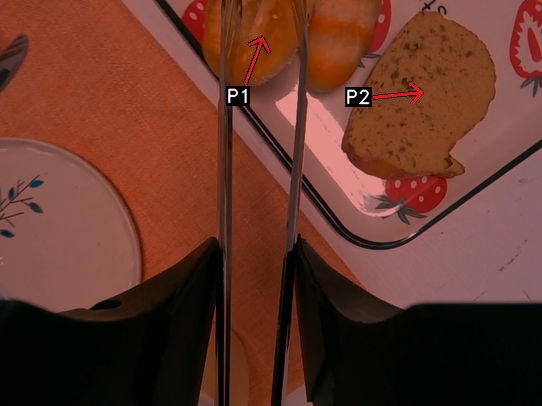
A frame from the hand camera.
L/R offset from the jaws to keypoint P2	right by 114 millimetres
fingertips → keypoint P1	139 millimetres
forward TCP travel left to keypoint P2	134 millimetres
